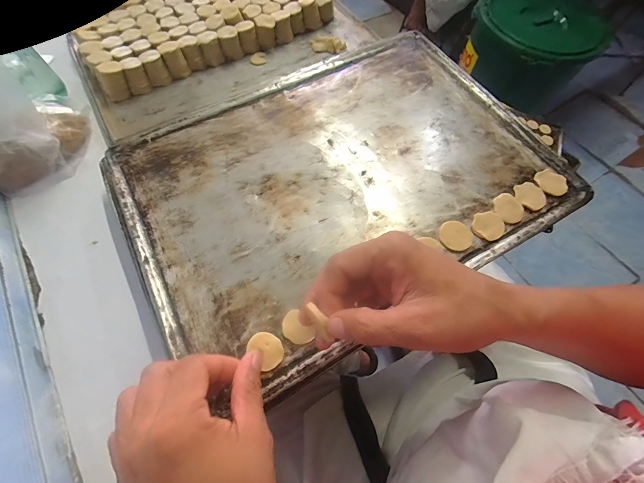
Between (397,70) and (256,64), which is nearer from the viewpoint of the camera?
(397,70)

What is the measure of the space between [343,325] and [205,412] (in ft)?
0.32

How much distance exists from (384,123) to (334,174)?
10.0cm

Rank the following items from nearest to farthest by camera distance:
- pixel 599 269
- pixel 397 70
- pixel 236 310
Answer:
pixel 236 310, pixel 397 70, pixel 599 269

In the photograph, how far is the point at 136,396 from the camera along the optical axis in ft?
0.66

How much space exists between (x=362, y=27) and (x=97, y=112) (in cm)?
46.0

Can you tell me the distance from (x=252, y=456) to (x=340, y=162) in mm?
276

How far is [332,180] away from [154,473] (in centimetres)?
27.5

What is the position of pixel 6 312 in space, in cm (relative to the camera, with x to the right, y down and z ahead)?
(-31.9, 7.2, 30.6)

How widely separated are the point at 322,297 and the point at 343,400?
296 mm

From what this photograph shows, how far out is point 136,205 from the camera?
1.061 ft

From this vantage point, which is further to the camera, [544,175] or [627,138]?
[627,138]

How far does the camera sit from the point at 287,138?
364 mm

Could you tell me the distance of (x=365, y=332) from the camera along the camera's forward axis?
0.19 meters

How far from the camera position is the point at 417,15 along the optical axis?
1678mm

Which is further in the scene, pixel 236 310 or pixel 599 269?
pixel 599 269

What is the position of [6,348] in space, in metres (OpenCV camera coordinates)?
(-0.294, 0.100, 0.282)

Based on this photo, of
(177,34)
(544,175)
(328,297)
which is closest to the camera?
(328,297)

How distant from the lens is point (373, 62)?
42.2 centimetres

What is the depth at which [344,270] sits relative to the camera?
21.3cm

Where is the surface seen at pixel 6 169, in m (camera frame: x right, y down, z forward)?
(-0.401, -0.091, 0.386)

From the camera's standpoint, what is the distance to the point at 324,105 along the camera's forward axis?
385 millimetres

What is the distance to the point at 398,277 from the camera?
20.1 centimetres
